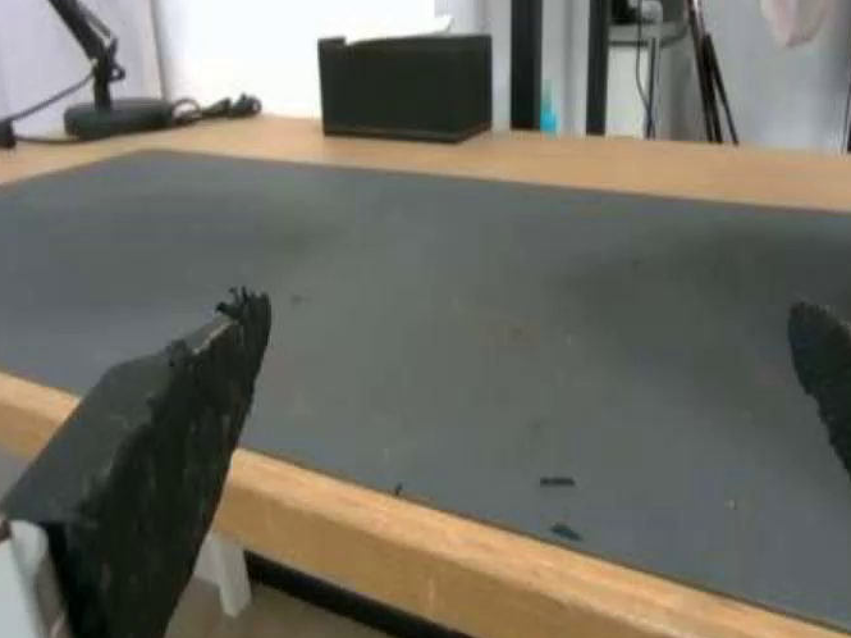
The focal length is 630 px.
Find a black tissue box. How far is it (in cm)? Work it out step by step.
Position in the image: (408, 86)
Edge pixels: (322, 91), (491, 87)
Span in pixels = sqrt((491 - 322)**2 + (91 - 87)**2) = 169 px
Physical span ~ 22.4 cm
Depth = focal length * physical span / span in pixels = 630 * 22.4 / 169 = 83.5 cm
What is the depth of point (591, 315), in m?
0.371
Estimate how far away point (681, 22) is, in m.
2.549
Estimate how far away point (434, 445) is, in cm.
27.4
